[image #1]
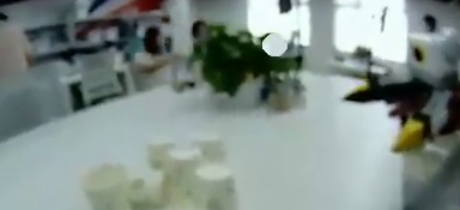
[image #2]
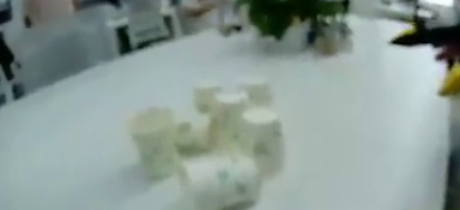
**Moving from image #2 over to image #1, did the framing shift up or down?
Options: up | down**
up

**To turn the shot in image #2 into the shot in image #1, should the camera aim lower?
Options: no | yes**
no

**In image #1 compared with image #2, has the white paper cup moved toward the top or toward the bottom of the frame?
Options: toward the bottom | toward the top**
toward the bottom

